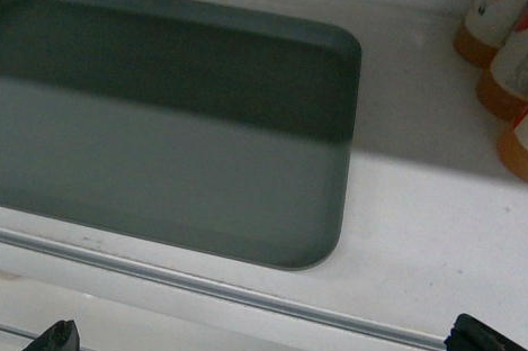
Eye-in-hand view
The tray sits 10.4 in from the gripper's fingertips.
